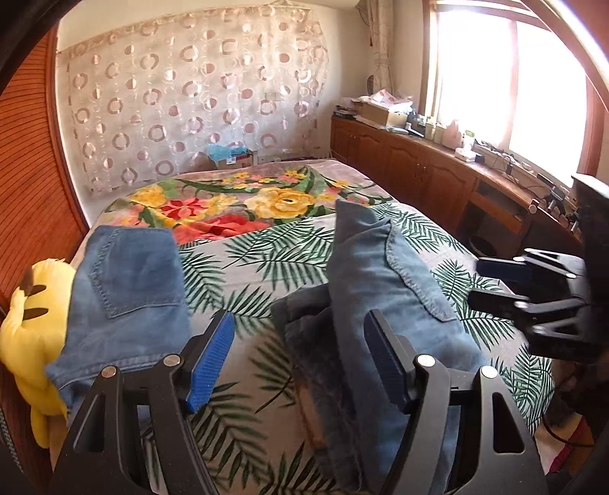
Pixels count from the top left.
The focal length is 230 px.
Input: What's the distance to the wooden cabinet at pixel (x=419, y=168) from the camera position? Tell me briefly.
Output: Looks like 47.8 in.
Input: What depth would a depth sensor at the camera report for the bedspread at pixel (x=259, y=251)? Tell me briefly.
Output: 12.7 in, roughly.
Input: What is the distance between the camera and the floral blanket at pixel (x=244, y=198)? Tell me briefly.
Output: Somewhere near 37.4 in.
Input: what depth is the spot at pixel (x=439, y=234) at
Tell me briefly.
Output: The camera is 14.5 in from the spot at pixel (x=439, y=234).
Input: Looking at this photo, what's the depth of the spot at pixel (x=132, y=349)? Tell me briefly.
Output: Close to 5.7 in.
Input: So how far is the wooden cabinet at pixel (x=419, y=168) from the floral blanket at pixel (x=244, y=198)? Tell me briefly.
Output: Just about 40.6 in.
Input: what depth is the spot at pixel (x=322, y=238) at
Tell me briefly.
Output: Around 13.7 in.
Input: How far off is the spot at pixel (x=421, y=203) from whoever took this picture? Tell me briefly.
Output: 50.9 in, roughly.
